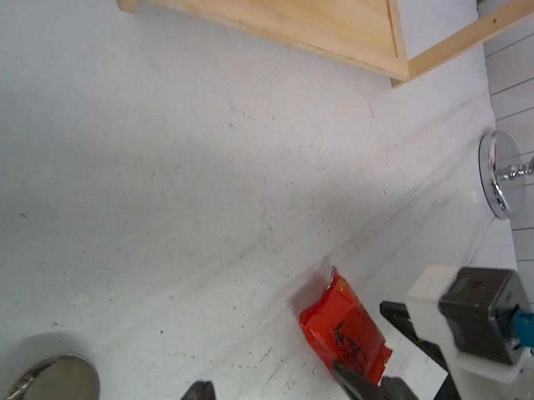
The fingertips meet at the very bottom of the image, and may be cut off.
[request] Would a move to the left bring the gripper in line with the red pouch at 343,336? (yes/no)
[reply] no
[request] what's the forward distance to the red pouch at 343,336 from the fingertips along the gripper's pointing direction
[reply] 0.113 metres
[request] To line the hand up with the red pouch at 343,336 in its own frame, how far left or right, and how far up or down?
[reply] 0.043 metres right / 0.098 metres down
